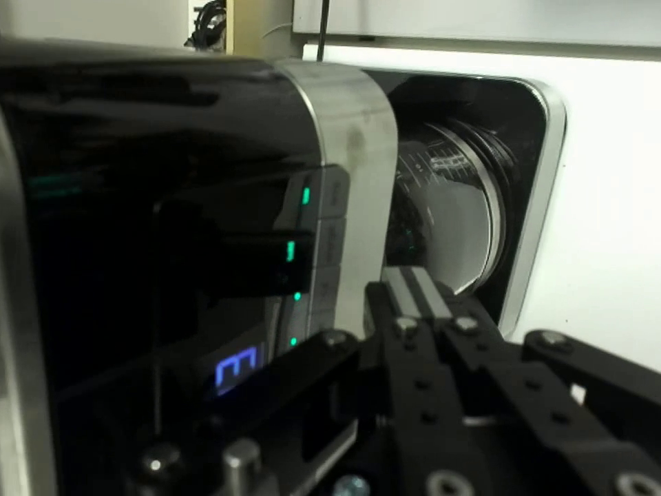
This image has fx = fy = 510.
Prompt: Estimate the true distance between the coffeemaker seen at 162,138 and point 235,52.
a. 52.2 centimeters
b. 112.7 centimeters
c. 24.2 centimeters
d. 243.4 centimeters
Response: a

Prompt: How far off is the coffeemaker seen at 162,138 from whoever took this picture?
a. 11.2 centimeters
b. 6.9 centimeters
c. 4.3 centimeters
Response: a

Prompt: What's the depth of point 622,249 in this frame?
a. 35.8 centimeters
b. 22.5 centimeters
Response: a

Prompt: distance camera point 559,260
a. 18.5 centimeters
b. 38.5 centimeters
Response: b

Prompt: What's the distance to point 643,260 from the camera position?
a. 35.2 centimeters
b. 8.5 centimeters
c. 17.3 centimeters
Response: a

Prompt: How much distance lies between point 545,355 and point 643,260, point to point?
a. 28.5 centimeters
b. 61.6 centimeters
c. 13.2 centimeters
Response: a

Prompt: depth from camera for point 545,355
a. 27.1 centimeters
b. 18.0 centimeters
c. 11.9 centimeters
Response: c

